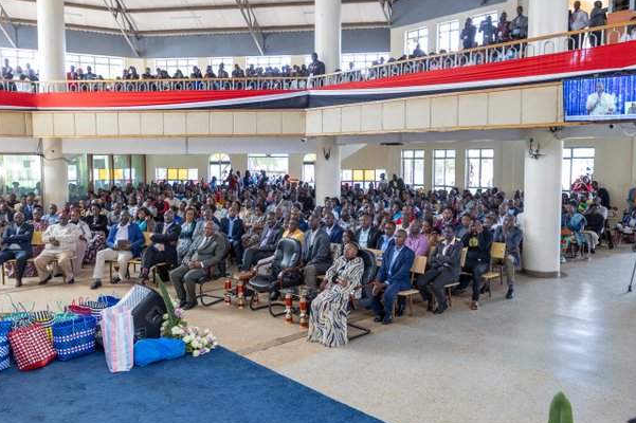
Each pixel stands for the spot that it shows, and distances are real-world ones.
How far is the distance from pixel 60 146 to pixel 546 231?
13.7 meters

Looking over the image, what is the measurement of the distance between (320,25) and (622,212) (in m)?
10.6

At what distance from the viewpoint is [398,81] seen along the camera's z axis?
39.7 feet

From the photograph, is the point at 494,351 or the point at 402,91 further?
the point at 402,91

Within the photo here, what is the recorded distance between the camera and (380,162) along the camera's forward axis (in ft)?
83.3

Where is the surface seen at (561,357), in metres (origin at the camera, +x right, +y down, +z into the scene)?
(2.59, 1.54, 5.76)

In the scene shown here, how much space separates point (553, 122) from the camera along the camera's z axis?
906 cm

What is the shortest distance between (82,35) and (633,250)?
83.3ft

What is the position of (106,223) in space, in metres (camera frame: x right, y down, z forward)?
(-4.64, 0.25, 12.43)

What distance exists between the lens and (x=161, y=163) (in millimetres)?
27740

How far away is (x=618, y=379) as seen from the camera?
204 inches

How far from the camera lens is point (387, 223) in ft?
33.3

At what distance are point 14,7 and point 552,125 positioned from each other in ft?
79.3

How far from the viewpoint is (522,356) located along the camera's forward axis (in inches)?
228

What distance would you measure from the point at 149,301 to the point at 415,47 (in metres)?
19.5

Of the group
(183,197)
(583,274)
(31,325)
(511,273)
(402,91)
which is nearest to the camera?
(31,325)

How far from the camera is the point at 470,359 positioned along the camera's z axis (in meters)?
5.75

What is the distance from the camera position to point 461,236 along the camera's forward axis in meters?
8.36

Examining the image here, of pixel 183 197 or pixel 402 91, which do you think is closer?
pixel 402 91

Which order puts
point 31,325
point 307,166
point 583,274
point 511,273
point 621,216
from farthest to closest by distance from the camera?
point 307,166, point 621,216, point 583,274, point 511,273, point 31,325

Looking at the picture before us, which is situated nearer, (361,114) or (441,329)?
(441,329)

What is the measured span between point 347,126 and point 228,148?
4.17m

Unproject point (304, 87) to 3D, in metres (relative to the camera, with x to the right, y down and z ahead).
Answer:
(-0.34, -3.37, 14.87)
